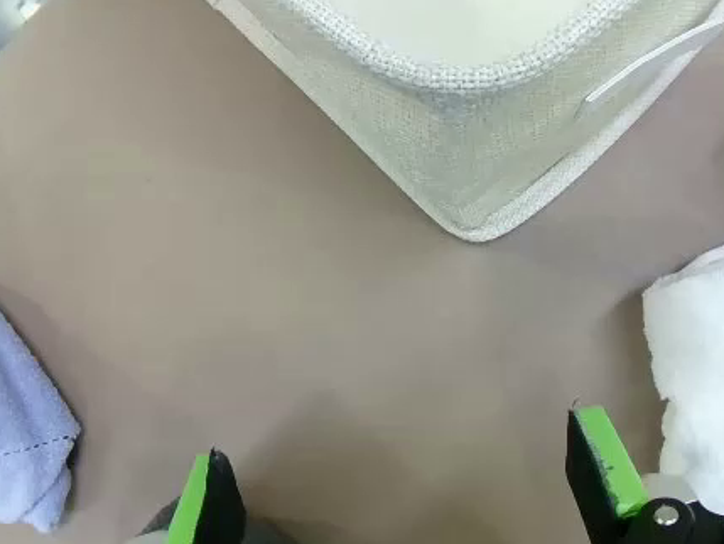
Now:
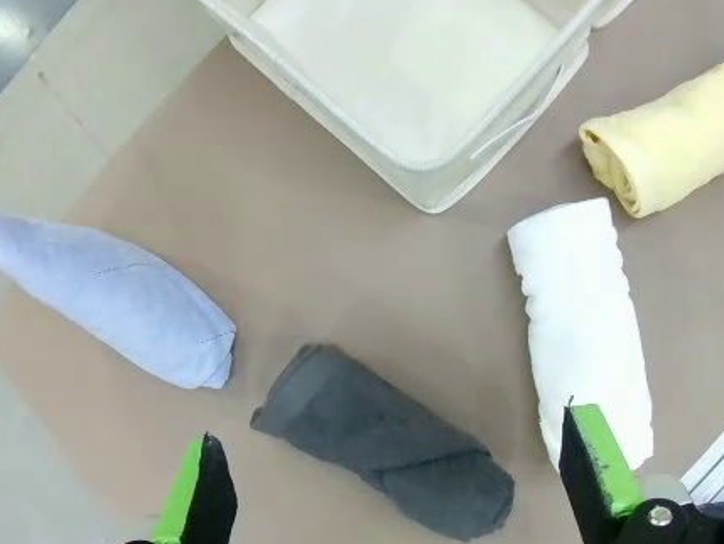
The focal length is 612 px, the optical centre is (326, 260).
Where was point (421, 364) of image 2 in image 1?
out of view
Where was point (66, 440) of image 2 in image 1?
out of view
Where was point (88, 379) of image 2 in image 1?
out of view
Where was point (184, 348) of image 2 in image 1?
out of view
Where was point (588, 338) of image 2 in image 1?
out of view
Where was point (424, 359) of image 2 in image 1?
[433, 539]
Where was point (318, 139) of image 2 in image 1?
[259, 78]
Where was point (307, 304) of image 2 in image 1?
[210, 403]
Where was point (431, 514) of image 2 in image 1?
out of view
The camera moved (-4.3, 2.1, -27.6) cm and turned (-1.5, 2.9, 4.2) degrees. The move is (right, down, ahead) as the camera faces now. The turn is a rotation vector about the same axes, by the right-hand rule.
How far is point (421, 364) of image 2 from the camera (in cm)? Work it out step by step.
Match in image 1: out of view, so can't triangulate
Depth ~ 51.0 cm
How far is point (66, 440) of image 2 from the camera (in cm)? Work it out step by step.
Match in image 1: out of view, so can't triangulate
Depth ~ 57.7 cm
